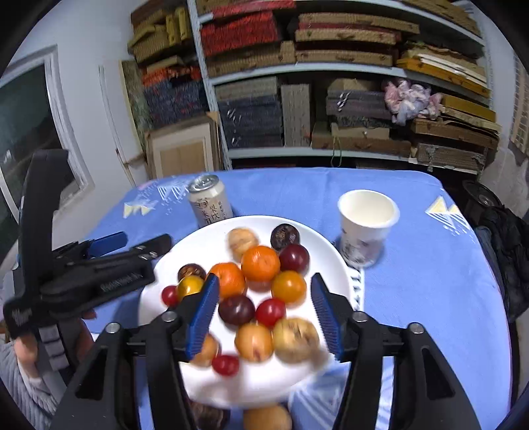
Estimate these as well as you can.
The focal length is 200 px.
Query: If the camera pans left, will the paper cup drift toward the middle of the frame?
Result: no
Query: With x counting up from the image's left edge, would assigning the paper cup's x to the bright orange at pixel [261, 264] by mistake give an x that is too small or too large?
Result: too large
